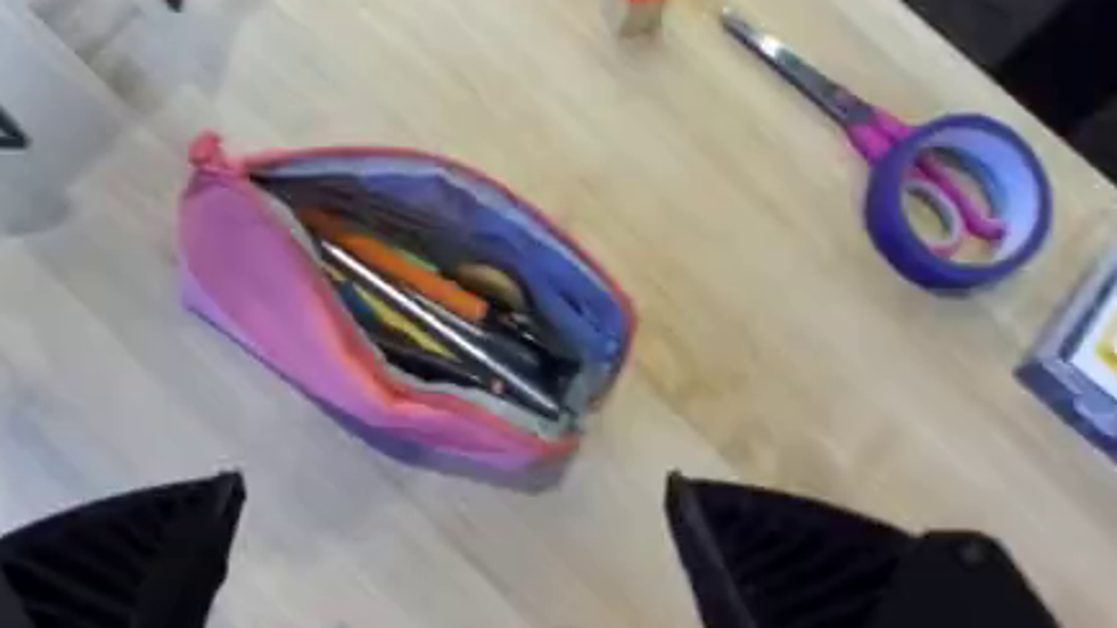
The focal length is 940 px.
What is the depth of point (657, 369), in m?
0.508
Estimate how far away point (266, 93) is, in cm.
52.1
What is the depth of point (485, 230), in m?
0.434
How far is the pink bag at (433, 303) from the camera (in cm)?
44.9
